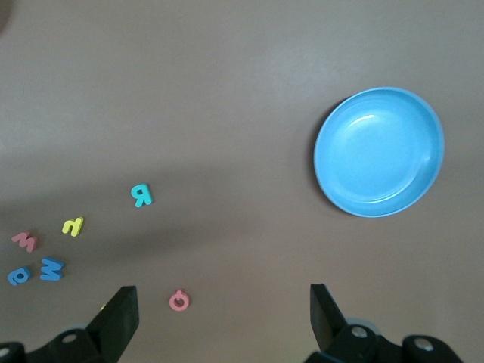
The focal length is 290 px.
- object width the blue plate: 0.20 m
